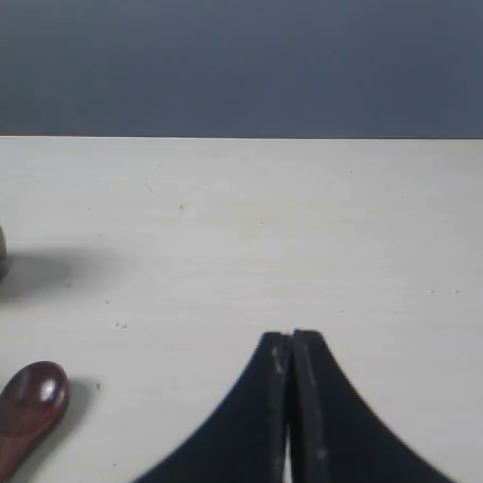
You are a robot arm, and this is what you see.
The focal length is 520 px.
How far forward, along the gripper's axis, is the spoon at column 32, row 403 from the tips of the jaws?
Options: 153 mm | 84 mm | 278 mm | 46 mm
153 mm
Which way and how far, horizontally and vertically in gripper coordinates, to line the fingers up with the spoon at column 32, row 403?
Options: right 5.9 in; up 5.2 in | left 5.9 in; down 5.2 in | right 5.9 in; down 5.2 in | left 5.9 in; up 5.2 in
left 5.9 in; down 5.2 in
